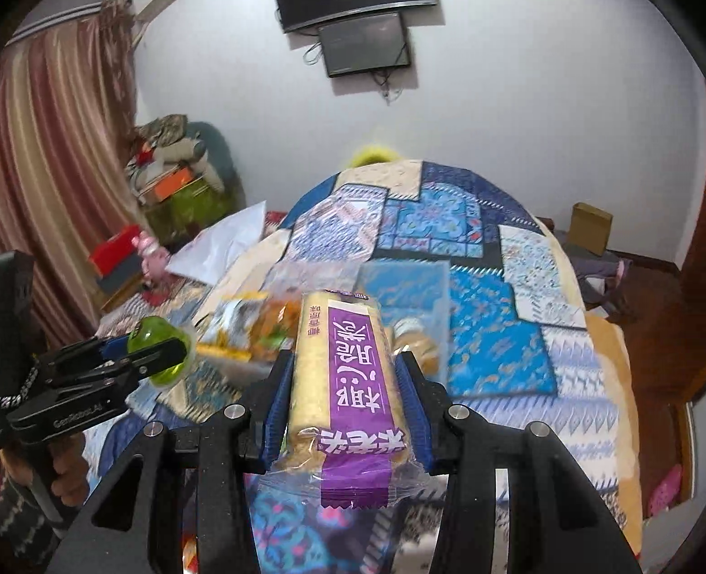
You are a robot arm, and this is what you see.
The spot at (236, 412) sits seven centimetres from the camera.
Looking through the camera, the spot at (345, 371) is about eleven centimetres away.
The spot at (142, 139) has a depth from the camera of one hundred thirty-five centimetres.
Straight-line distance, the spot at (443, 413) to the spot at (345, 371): four centimetres.
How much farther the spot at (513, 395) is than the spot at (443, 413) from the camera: fifteen centimetres.
